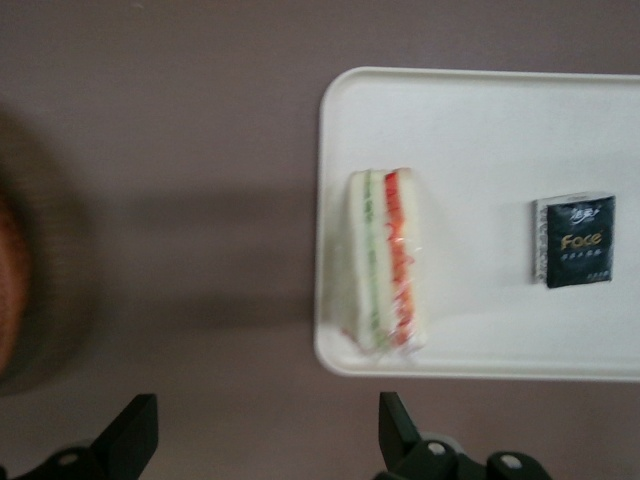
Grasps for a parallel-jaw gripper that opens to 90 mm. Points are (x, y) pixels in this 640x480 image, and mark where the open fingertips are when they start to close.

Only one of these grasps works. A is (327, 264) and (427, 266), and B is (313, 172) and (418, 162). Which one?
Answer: A

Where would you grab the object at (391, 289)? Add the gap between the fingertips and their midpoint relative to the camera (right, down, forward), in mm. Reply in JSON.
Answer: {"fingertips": [[324, 263], [426, 252]], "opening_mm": 64, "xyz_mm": [32, 8, 240]}

